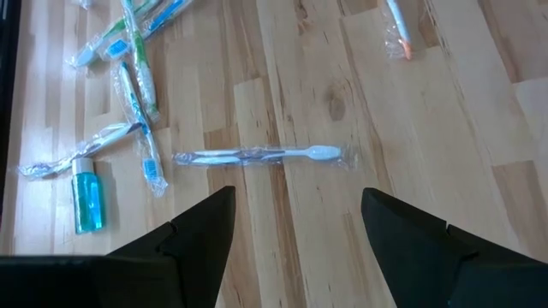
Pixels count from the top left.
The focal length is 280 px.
Which lies at the greater depth: point (101, 190) or the wrapped white toothbrush at (258, 156)?
Point (101, 190).
What depth does the camera see point (448, 249) at in inches?
Approximately 2.4 inches.
I want to know how far point (391, 159) is from the camera. (in inches)
Approximately 10.3 inches.
What distance separates the wrapped white toothbrush at (258, 156) from point (147, 161) in inches?
Approximately 5.2 inches.
Range to point (483, 80) in inches?
Approximately 10.1 inches.
